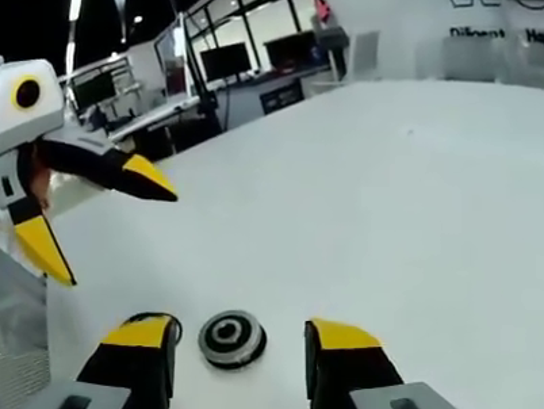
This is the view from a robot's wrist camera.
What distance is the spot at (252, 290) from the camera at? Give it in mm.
Around 229 mm.

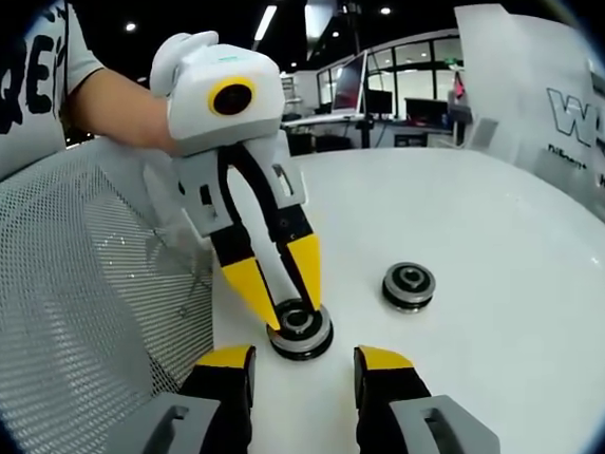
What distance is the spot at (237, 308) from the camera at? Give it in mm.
Around 167 mm.

